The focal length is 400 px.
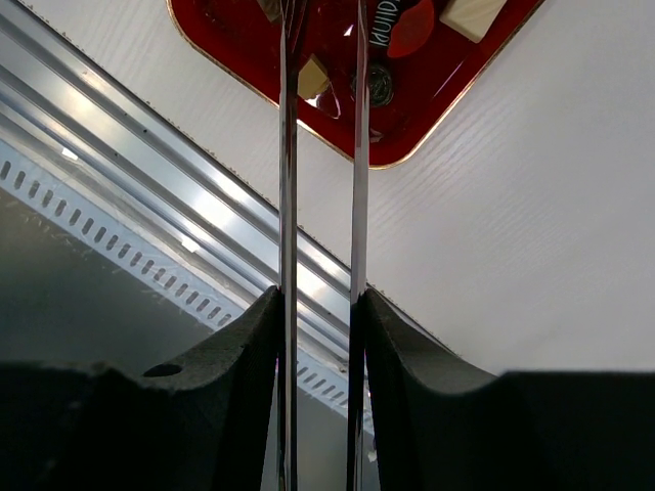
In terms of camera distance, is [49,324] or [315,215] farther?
[49,324]

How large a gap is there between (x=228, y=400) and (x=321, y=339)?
0.29 m

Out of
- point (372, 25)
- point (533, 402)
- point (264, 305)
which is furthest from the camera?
point (372, 25)

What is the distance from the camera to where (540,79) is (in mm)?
237

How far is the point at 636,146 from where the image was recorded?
0.25m

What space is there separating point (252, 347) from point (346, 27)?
0.21 meters

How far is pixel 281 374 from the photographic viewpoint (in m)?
0.12

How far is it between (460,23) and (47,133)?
27.8 cm

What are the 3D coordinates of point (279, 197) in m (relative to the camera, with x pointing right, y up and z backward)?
(-0.034, 0.033, -0.279)

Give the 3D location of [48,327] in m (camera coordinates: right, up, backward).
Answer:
(-0.262, -0.077, -0.370)

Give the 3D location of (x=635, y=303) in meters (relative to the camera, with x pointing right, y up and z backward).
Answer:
(0.238, -0.045, -0.309)

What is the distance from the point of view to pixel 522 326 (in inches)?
12.94

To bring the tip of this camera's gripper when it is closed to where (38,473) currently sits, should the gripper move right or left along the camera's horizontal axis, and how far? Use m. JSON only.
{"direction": "left", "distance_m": 0.018}

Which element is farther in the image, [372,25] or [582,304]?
[582,304]

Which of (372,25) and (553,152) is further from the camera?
(553,152)

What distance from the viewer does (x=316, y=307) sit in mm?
334

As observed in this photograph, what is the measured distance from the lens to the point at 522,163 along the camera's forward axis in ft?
0.86

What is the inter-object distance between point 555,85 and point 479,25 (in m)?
0.07

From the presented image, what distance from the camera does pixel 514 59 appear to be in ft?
0.76

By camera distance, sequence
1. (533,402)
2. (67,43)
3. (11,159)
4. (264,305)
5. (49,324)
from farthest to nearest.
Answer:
(49,324) → (11,159) → (67,43) → (264,305) → (533,402)

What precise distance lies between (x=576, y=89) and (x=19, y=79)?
1.160ft

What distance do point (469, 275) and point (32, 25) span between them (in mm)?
338

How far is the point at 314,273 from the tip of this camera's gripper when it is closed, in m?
0.17

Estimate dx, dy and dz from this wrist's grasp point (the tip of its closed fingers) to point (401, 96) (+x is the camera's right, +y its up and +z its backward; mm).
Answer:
(47, 108, -94)

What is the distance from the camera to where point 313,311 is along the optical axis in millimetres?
336

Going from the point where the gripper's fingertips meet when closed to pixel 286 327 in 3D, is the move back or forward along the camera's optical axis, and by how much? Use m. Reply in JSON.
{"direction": "back", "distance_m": 0.019}

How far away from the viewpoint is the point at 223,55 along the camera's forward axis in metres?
0.23
